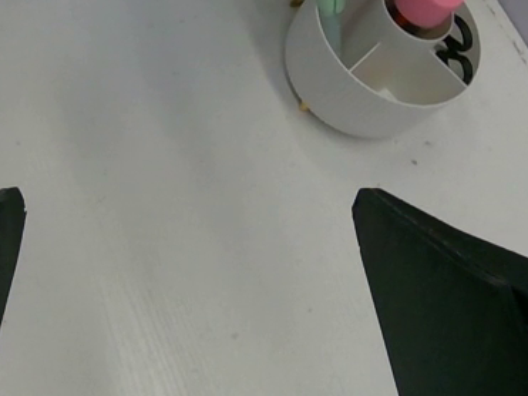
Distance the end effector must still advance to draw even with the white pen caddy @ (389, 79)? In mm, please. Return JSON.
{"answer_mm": 243}
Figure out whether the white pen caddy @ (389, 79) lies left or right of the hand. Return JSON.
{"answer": "right"}
